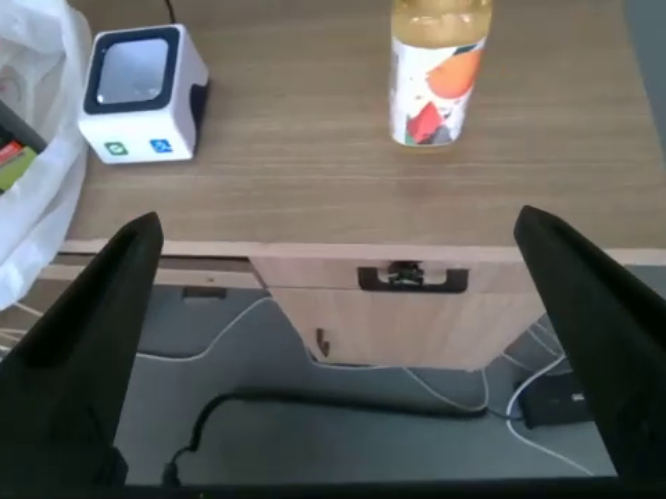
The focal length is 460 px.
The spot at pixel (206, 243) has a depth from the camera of 39.1cm.
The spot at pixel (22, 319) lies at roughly 104.5cm from the camera.
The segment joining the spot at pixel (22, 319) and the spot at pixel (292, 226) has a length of 98.9cm.
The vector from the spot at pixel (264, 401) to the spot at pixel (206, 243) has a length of 71.1cm.
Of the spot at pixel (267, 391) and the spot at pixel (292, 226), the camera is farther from the spot at pixel (267, 391).
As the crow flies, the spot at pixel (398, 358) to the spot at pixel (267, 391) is 31.9cm.
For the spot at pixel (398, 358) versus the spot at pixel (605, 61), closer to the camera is the spot at pixel (605, 61).
